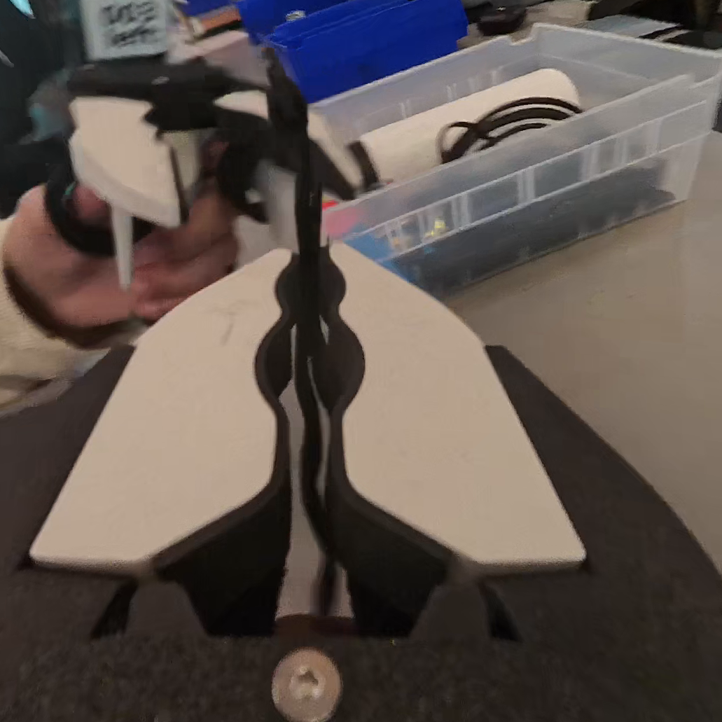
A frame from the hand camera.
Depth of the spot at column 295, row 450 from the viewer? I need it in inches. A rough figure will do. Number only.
13
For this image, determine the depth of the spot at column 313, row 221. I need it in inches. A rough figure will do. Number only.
5
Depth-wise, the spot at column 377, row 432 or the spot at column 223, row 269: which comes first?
spot at column 377, row 432
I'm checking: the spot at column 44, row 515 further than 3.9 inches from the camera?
No.
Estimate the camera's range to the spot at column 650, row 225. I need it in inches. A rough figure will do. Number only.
16
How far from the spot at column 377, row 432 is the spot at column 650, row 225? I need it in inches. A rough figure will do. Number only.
16
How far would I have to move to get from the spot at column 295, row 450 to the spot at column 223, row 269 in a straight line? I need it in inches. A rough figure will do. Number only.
5
